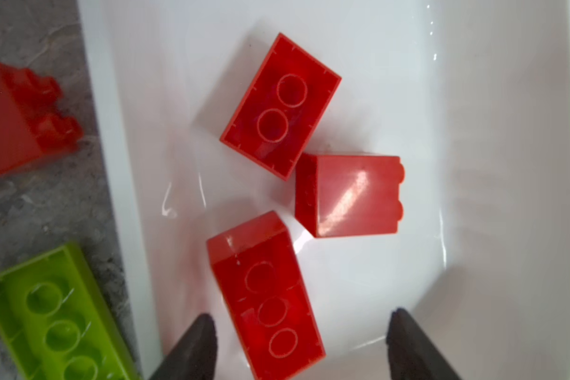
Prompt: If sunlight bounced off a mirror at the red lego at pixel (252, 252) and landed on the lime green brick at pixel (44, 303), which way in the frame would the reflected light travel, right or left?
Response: left

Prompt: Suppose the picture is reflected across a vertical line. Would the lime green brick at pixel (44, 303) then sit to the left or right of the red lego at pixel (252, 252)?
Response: right

